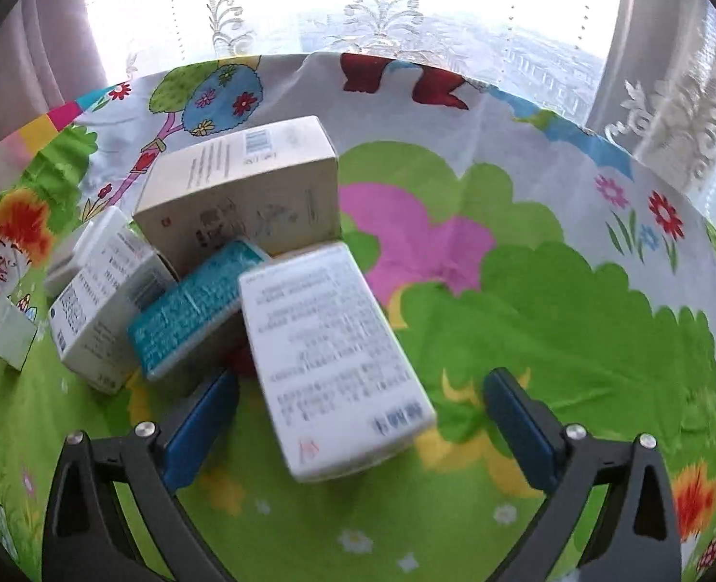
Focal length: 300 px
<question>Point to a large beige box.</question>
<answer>(241,193)</answer>
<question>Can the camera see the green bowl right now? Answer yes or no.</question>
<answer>No</answer>
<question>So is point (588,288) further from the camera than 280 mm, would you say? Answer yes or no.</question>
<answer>No</answer>
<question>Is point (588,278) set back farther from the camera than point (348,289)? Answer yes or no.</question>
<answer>Yes</answer>
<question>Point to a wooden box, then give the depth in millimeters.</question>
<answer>Not in the image</answer>
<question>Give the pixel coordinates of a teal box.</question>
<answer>(189,308)</answer>
